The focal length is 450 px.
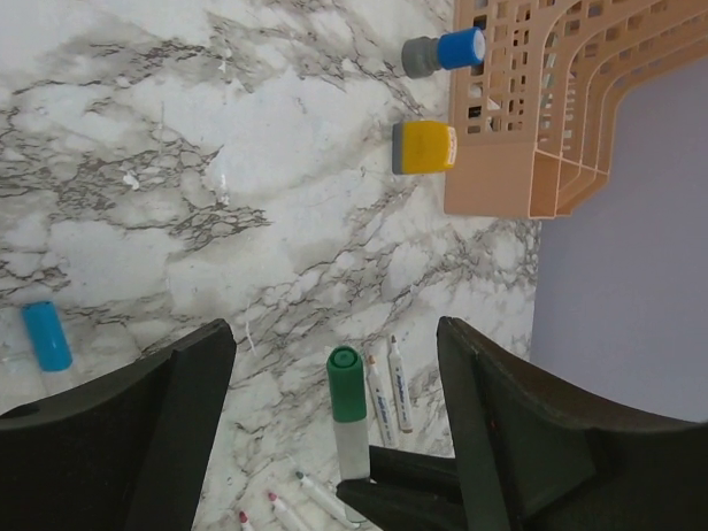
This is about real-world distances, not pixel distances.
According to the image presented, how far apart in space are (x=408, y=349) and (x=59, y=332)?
31.5 cm

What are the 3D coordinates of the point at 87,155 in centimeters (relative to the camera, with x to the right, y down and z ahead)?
(-12.4, -5.1, 20.9)

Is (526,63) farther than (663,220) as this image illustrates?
No

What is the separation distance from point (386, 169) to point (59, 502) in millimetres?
351

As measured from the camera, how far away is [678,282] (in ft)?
2.078

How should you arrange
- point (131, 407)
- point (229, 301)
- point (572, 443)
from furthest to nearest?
point (229, 301)
point (131, 407)
point (572, 443)

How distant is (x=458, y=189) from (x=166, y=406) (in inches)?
15.98

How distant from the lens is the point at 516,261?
2.128 feet

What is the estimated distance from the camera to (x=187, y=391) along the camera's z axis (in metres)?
0.108

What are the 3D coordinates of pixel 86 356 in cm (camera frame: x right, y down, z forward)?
(-13.0, 4.5, 21.8)

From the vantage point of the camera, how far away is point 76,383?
21.5cm

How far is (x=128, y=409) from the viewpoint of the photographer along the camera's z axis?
7.9 cm

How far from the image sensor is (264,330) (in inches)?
11.93

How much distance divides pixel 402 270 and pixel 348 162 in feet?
0.402

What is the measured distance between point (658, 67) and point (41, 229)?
2.335ft

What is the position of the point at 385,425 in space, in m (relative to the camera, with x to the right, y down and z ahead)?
(0.030, 0.154, 0.429)

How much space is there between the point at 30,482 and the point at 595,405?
0.278 ft

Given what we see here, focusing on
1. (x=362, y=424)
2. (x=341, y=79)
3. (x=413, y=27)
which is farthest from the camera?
(x=413, y=27)

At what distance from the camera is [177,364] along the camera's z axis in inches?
4.01

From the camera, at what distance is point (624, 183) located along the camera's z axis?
0.663m

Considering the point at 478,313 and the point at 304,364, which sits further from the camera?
the point at 478,313

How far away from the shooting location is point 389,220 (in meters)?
0.398

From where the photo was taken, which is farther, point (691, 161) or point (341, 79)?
point (691, 161)
